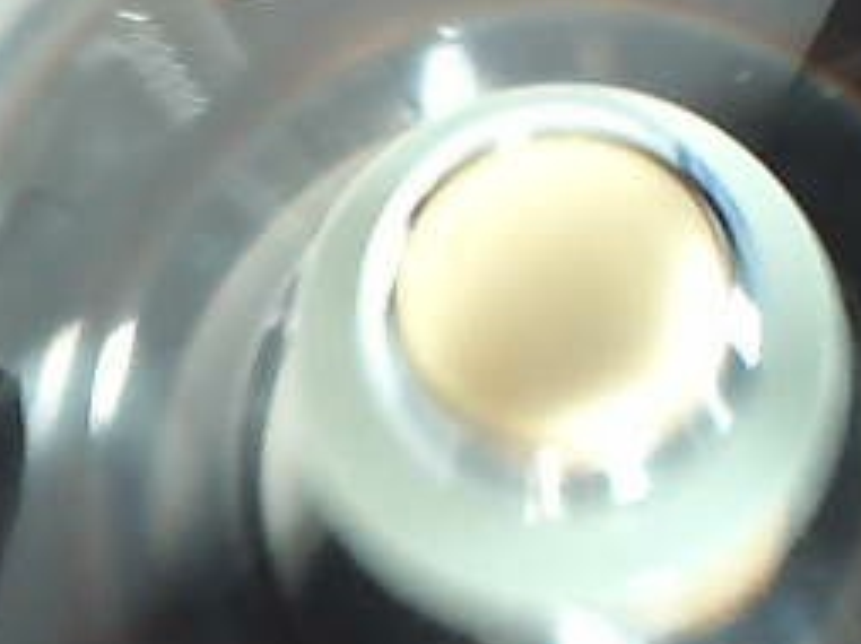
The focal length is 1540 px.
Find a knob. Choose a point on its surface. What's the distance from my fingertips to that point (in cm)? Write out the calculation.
Where the fingertips would meet: at (542, 410), depth ≈ 13.3 cm
Knob: at (554, 367), depth ≈ 17.4 cm
Forward = object depth - fingertip depth = 17.4 - 13.3 = 4.1 cm
Right of the fingertips ≈ 0.1 cm
Down from the fingertips ≈ 0.3 cm
Total distance = √(forward² + right² + down²) = √(4.1² + 0.1² + 0.3²) = 4.1 cm
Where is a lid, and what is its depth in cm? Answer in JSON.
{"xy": [42, 130], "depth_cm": 25.6}
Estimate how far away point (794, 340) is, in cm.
18.9
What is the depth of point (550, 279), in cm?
17.6
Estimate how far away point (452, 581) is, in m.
0.19
